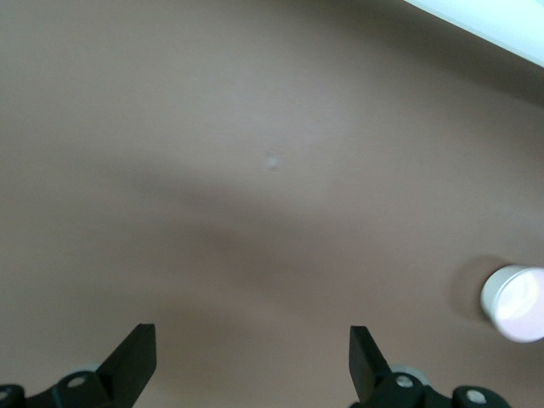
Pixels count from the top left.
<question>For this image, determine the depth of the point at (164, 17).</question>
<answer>0.443 metres</answer>
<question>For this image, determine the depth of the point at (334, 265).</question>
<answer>0.532 metres</answer>
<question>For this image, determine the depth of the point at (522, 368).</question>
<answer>0.597 metres</answer>
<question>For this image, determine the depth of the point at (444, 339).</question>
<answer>0.572 metres</answer>
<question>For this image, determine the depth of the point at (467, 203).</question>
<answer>0.527 metres</answer>
